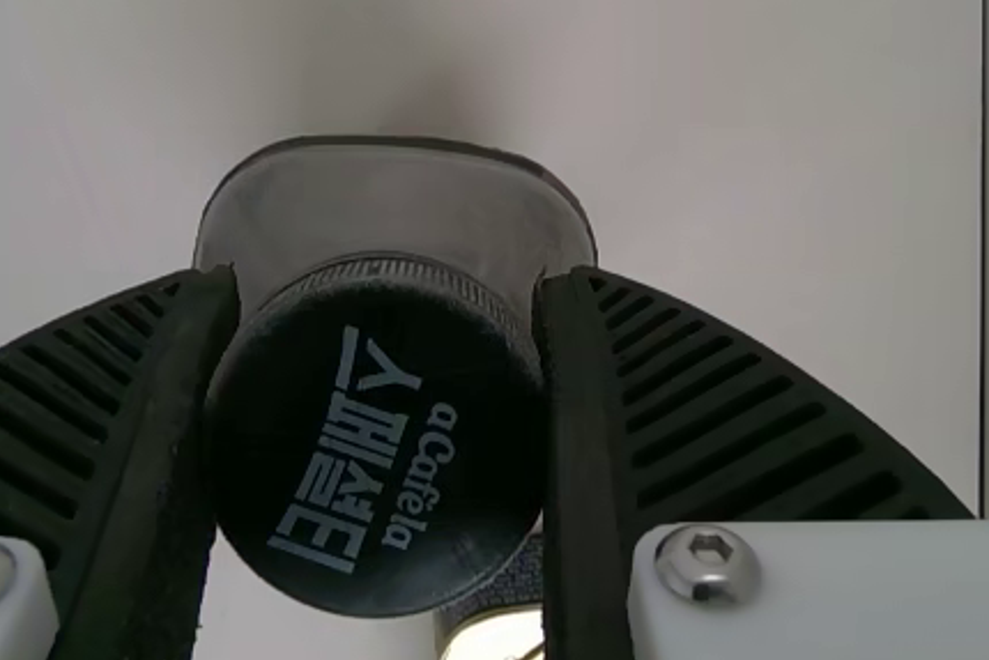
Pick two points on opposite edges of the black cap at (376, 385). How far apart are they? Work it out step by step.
True span: about 3.9 cm
Edges: (376, 258), (376, 615)
Span in the image = 615 - 258 = 357 px
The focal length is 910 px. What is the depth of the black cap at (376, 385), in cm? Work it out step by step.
Depth = focal length * true span / span in the image = 910 * 3.9 / 357 = 9.9 cm
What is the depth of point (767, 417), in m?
0.085
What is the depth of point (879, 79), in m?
0.261
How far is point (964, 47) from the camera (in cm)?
26.1
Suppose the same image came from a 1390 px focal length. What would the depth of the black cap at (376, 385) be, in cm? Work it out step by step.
Depth = focal length * true span / span in the image = 1390 * 3.9 / 357 = 15.2 cm
